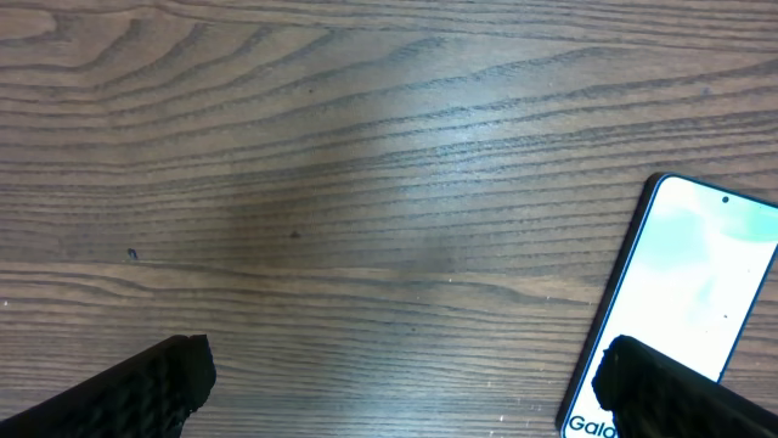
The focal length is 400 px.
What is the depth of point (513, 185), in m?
0.204
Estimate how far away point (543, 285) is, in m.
0.213
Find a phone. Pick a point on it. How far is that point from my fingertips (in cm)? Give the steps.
Where the fingertips would meet: pixel (386, 359), depth ≈ 9.5 cm
Phone: pixel (695, 259), depth ≈ 20.5 cm
Forward = object depth − fingertip depth = 20.5 − 9.5 = 11.0 cm
Right of the fingertips ≈ 16.1 cm
Down from the fingertips ≈ -1.3 cm
Distance = √(forward² + right² + down²) = √(11.0² + 16.1² + (-1.3)²) = 19.5 cm
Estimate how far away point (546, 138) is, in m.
0.201
